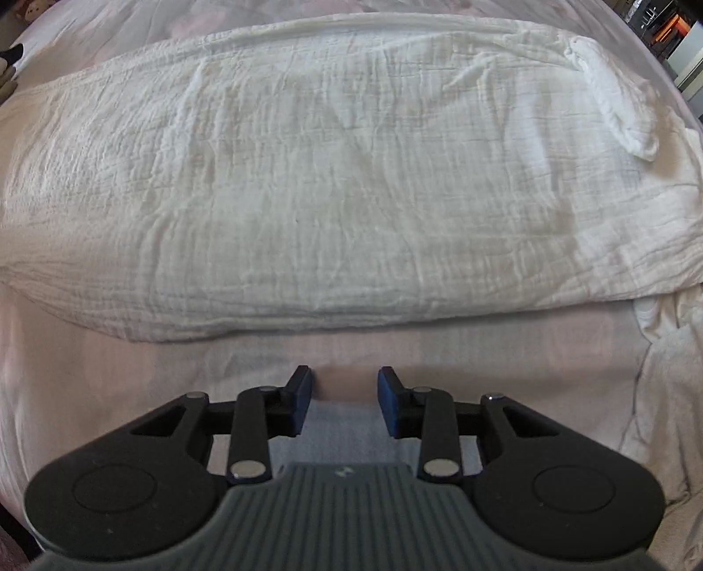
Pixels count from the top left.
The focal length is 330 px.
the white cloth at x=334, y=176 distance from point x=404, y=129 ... 6.2 centimetres
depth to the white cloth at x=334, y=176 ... 18.9 centimetres
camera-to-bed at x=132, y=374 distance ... 15.9 centimetres
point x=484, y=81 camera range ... 18.9 centimetres
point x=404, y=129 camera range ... 20.0 centimetres
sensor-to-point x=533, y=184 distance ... 18.8 centimetres
